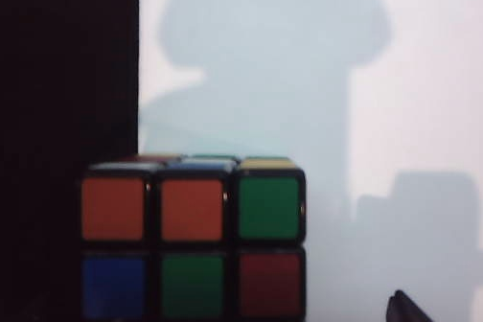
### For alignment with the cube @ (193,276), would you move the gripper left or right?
Left.

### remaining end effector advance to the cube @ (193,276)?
1.1 centimeters.

